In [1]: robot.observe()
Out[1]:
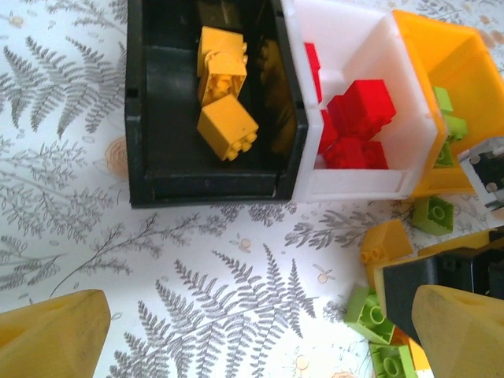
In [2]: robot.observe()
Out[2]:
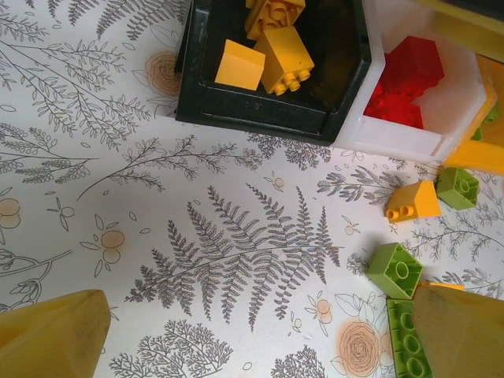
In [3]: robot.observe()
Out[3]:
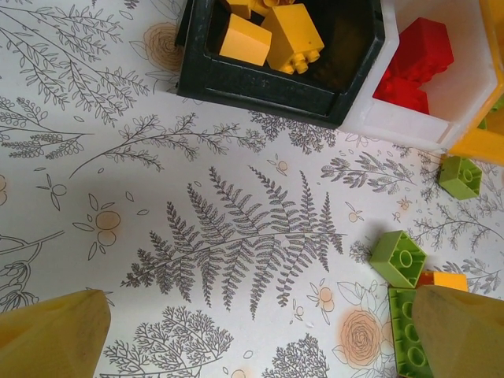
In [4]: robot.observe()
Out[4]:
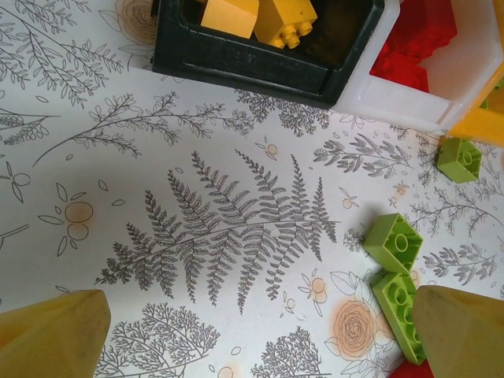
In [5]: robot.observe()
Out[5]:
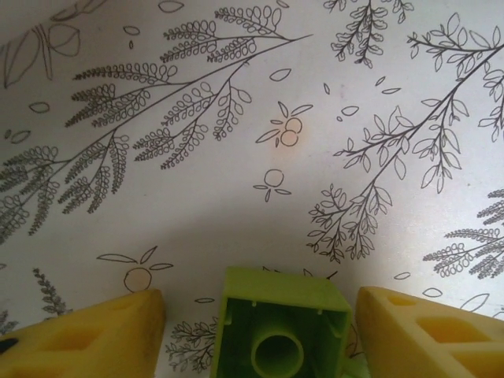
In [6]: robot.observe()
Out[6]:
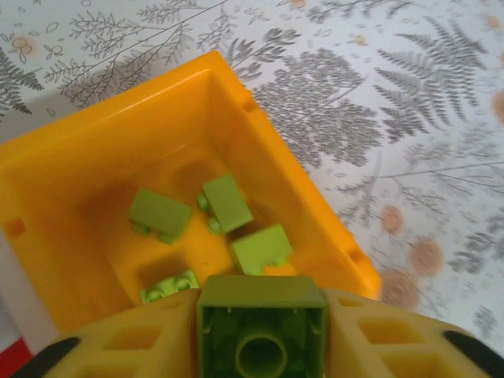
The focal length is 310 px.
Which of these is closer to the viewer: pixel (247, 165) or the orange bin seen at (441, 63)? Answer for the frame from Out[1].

pixel (247, 165)

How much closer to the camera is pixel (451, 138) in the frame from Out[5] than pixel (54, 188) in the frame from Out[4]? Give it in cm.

6.1

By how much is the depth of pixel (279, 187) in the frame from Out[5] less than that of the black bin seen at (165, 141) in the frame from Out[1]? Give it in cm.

16.7

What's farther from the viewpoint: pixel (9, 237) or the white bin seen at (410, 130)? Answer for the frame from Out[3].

white bin seen at (410, 130)

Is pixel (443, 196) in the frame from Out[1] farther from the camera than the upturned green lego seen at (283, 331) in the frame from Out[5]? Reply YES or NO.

YES.

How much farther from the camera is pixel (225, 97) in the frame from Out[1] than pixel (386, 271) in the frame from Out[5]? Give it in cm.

16.1

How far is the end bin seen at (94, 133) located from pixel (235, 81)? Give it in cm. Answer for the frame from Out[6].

7.0

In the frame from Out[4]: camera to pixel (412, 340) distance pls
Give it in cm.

22.4

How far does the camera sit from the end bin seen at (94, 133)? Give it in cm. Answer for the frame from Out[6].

13.6

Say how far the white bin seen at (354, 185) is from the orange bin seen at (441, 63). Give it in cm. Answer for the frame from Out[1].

22.7

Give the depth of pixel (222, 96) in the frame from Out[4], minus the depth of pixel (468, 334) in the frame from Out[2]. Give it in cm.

13.7

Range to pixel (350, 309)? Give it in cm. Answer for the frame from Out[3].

22.9

